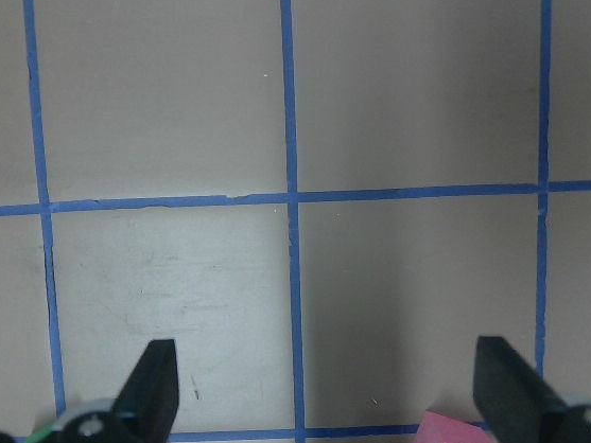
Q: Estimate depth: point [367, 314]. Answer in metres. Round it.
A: 0.48m.
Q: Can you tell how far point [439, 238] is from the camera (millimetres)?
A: 477mm.
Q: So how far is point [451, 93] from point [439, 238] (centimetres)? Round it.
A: 14cm.
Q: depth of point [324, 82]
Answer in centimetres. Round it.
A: 46cm.
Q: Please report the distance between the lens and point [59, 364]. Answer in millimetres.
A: 484mm.
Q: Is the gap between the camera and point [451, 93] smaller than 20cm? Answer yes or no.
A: No.
